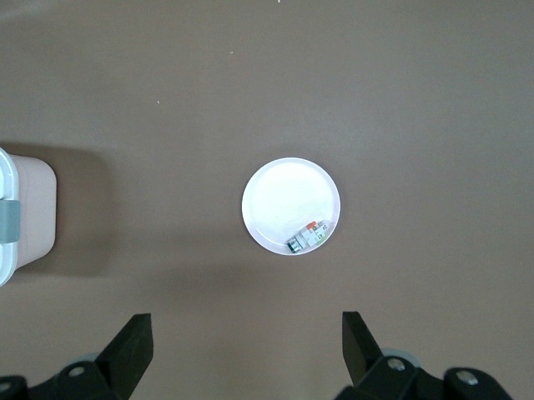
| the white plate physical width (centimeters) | 18.5 |
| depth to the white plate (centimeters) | 62.1 |
